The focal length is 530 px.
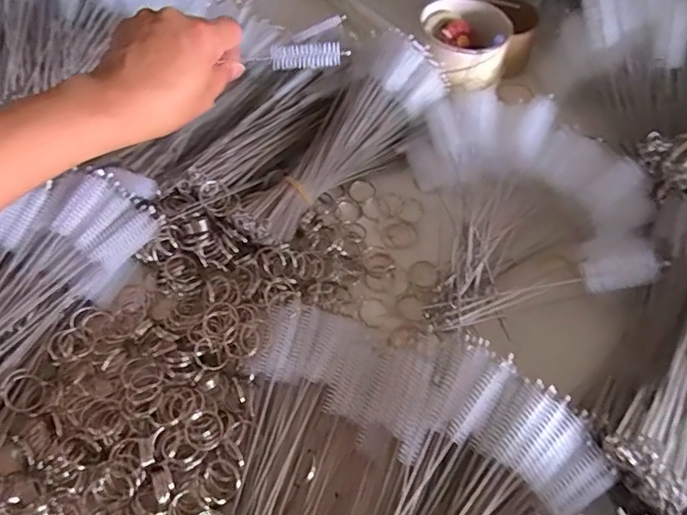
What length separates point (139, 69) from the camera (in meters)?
0.334

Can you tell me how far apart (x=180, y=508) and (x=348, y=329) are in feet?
0.514

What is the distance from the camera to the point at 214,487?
337 millimetres

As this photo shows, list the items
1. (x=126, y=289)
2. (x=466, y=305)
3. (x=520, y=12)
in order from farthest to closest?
(x=520, y=12) → (x=126, y=289) → (x=466, y=305)

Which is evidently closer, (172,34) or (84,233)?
(172,34)

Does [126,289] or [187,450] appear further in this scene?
[126,289]

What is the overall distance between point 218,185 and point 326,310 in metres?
0.137

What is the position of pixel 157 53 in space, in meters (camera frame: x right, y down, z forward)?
(-0.118, -0.130, 0.337)

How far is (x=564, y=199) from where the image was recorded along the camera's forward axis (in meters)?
0.423

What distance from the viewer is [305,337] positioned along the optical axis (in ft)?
1.225

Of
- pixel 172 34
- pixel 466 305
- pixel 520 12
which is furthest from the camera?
pixel 520 12

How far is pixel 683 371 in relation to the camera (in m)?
0.329

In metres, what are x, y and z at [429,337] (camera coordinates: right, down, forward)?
(0.058, 0.054, 0.357)

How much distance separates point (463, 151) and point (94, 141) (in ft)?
0.892

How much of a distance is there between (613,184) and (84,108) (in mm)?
379

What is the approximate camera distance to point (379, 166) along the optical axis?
0.463m

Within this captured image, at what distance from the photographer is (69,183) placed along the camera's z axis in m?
0.412

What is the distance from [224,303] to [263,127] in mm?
159

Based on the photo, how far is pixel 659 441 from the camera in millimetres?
313

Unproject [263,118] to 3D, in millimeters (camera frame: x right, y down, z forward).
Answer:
(-69, -119, 456)

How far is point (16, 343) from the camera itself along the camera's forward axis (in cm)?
37.5

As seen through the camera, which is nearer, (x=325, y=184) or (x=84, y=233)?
(x=84, y=233)

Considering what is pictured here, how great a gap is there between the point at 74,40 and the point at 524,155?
432mm
